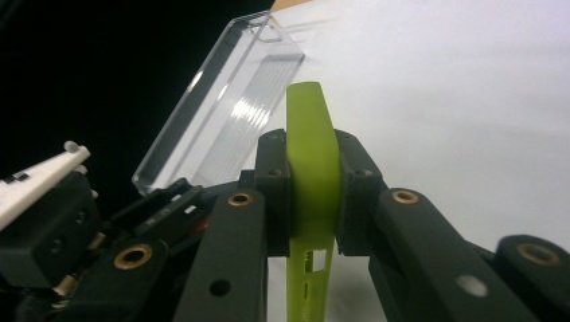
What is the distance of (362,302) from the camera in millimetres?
197

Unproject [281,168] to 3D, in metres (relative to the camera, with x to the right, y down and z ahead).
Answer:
(-0.001, 0.002, 0.085)

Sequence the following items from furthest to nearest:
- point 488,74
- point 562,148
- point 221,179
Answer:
point 221,179, point 488,74, point 562,148

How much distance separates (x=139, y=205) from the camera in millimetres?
188

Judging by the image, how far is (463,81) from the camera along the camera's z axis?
0.22 m

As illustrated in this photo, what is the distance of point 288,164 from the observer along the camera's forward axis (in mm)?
88

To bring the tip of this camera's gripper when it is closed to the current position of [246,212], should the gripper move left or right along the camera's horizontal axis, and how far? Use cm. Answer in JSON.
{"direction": "left", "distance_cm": 1.8}

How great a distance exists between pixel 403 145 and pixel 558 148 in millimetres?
90

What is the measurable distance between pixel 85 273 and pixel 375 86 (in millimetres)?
265

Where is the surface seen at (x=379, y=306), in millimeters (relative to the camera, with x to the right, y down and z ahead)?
(62, 95, 189)

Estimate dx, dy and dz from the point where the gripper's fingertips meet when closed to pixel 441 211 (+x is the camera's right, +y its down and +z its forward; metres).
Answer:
(0.095, 0.027, 0.079)

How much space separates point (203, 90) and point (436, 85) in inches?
11.90

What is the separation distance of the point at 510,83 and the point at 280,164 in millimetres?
199

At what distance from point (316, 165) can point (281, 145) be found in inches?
0.64

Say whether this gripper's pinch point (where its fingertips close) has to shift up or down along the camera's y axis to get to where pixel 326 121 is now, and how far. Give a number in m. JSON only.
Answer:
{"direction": "up", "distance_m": 0.021}

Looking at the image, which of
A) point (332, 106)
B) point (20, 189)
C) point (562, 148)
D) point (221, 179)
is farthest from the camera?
point (221, 179)

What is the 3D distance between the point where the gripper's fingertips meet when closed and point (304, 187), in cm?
2.3

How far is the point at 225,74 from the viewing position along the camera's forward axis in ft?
1.42

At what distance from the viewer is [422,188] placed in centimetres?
20.6

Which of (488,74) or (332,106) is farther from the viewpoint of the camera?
(332,106)

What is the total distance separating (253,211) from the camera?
7.1 cm

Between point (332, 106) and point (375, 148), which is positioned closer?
point (375, 148)

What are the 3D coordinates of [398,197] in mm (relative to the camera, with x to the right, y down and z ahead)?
(30, 10, 76)

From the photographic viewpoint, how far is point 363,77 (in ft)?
0.97

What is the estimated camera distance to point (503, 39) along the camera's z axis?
217 mm

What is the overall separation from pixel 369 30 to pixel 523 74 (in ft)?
0.56

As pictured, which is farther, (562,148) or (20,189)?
(562,148)
